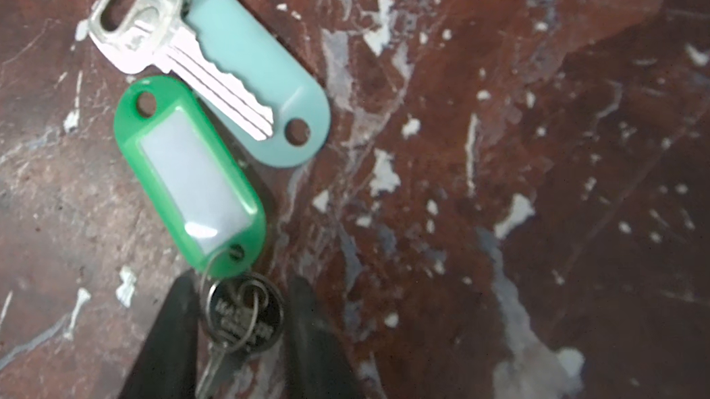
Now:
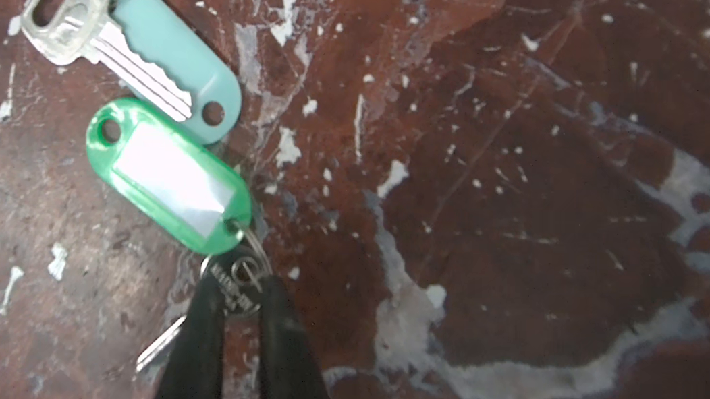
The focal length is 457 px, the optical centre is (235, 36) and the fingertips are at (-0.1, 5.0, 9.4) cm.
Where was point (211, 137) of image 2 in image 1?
[295, 159]
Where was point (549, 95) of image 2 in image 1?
out of view
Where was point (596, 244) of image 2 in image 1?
out of view
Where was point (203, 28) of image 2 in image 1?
[285, 34]
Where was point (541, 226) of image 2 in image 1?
out of view
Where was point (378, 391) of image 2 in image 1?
out of view
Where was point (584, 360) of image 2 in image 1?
out of view
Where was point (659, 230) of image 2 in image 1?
out of view
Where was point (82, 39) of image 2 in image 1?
[153, 45]
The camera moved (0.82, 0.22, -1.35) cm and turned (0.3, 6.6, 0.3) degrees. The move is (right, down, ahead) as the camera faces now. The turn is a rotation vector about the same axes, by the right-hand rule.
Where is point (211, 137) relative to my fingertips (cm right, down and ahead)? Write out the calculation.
Same point in image 1: (295, 159)
Lens distortion: small
Corrected for the turn = (295, 159) rotated by (-0.3, -6.6, -0.3) degrees = (243, 160)
Parallax in x = 243 - 211 = 32 px
Pixels from centre = 243 - 235 = 8 px
Depth = (focal length · move right - pixels from centre · move ahead) / parallax = (457 · 0.82 - 8 · (-1.35)) / 32 = (374.74 - (-10.8)) / 32 = 385.54 / 32 = 12.0 cm
Right of the camera ≈ -0.6 cm
Down from the camera ≈ 2.5 cm
Offset = (right, down, depth) - fingertips = (-0.6, 2.5, 12.0) - (-0.1, 5.0, 9.4) = (-0.5, -2.5, 2.6) cm
If I closed now, would that point be between the fingertips? no
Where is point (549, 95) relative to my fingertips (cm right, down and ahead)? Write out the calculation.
Same point in image 1: out of view, so can't triangulate
Depth by eye ≈ 11.9 cm
Right of the camera = (x - centre x) · depth / focal length = (549 - 235) · 11.9 / 457 = 8.2 cm
Down from the camera = (y - centre y) · depth / focal length = (95 - 36) · 11.9 / 457 = 1.5 cm
Offset = (right, down, depth) - fingertips = (8.2, 1.5, 11.9) - (-0.1, 5.0, 9.4) = (8.3, -3.5, 2.5) cm
If I closed now, would that point be between the fingertips? no
